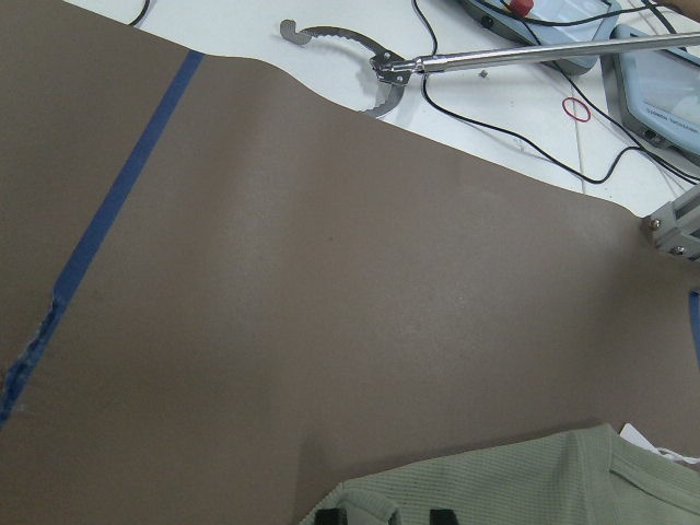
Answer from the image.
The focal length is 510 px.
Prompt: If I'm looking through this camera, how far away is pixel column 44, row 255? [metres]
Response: about 0.251 metres

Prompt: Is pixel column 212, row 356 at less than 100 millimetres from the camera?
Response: no

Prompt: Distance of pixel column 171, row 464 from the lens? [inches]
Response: about 8.8 inches

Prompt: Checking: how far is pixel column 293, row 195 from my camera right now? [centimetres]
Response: about 31.6 centimetres

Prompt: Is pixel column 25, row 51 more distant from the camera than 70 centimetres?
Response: no

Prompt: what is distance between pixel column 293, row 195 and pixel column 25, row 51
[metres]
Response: about 0.184 metres

